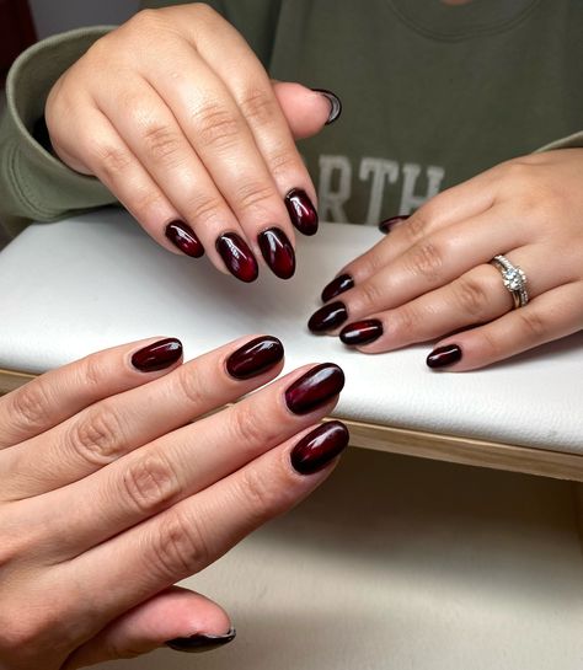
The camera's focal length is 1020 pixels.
The silver ring near [512, 280] appears at a camera distance of thirty-three centimetres.
Pixel [187, 264] appears at a camera distance of thirty-eight centimetres.
From the camera's viewpoint, the farther of pixel [525, 371] and pixel [411, 476] is pixel [411, 476].
Seen from the camera, pixel [485, 258] lies at a depth of thirty-four centimetres.
